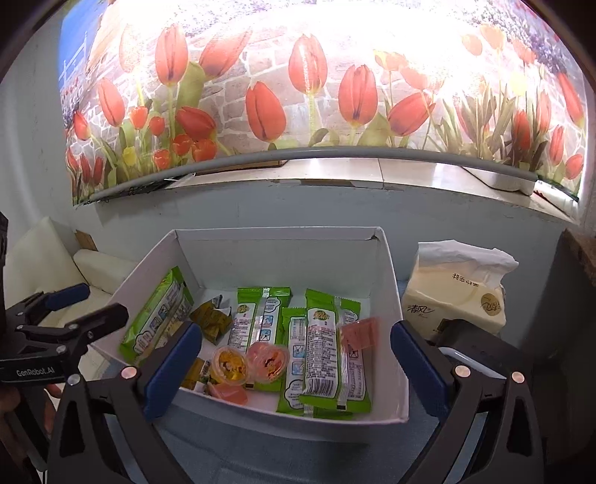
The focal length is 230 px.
The photo places pixel column 431, row 299 at a depth of twenty-one centimetres.
Of pixel column 404, row 357 and pixel column 118, row 250, the lower depth value goes to pixel column 404, row 357.
From the camera, pixel column 485, row 219 is more distant than pixel column 347, row 370 by ten centimetres.
The z-distance from the camera to pixel column 161, row 329 is twenty-five centimetres.
Pixel column 186, row 81 is at a depth of twenty-seven centimetres.
